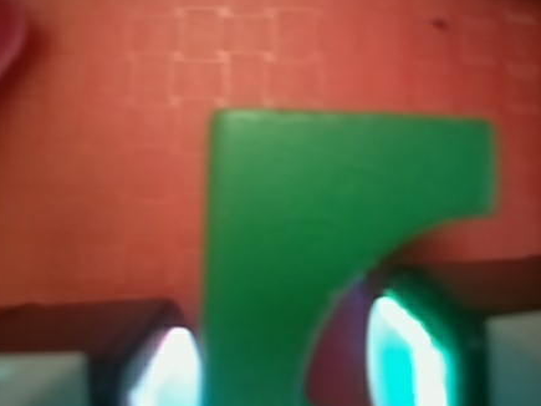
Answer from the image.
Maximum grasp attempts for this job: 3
Question: Find the distance between the point at (230,275) and the block at (316,237).
Answer: 1.5 cm

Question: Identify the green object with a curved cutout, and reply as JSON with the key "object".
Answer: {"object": "arch-shaped block"}

Question: Work out how far the point at (254,16) is from the point at (238,97).
Answer: 1.5 cm

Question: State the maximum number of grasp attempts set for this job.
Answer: The maximum is 3 grasp attempts.

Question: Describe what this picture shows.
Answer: A green block with a curved cutout lies on a red textured surface, with the blurry dark and shiny parts of a gripper at the bottom edge.

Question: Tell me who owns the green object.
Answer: I can't tell from the photo who owns it.

